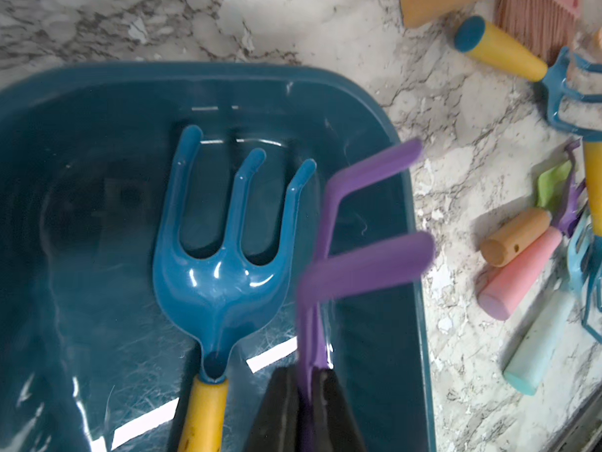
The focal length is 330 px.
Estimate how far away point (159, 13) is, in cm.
16.3
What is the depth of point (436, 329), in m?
0.262
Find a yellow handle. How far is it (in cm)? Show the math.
Position in the image: (199, 437)
Edges: (182, 430), (221, 434)
Apparent size = √((221 − 182)² + (434 − 430)²) = 39 px
Physical size ≈ 1.9 cm
Distance = focal length × physical size ÷ apparent size = 330 × 1.9 ÷ 39 = 16.1 cm
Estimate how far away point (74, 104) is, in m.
0.104
